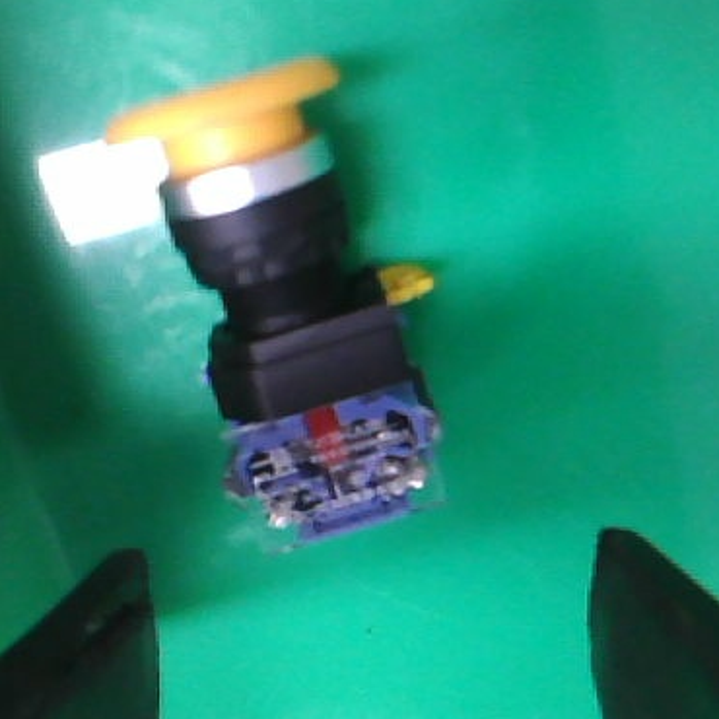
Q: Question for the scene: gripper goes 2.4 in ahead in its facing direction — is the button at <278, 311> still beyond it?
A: No.
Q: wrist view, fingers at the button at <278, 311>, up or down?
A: Up.
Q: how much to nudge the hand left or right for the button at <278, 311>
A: 0.7 in left.
